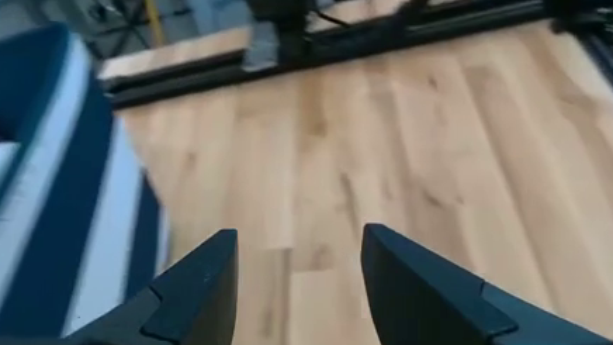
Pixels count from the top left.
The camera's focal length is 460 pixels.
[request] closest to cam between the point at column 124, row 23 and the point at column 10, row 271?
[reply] The point at column 10, row 271.
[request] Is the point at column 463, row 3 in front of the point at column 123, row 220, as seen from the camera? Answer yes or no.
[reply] No.
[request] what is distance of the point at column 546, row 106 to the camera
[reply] Approx. 56.3 centimeters.
